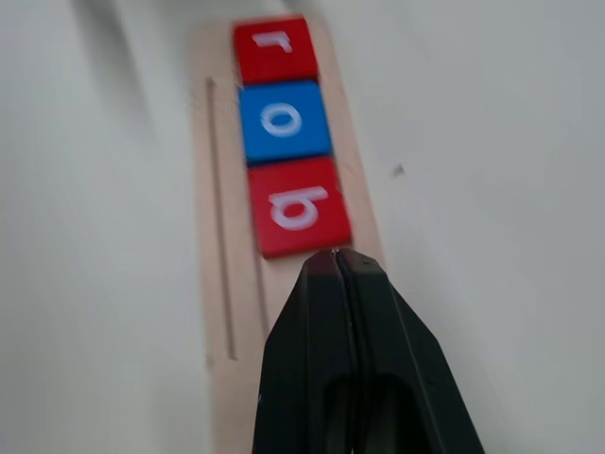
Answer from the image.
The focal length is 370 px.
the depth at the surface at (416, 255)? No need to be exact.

143 mm.

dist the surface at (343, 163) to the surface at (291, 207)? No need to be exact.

31 mm.

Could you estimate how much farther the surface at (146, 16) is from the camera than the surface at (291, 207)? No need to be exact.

36 mm.

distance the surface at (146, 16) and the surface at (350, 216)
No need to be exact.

134 mm.

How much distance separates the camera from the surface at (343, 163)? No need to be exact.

151 mm.

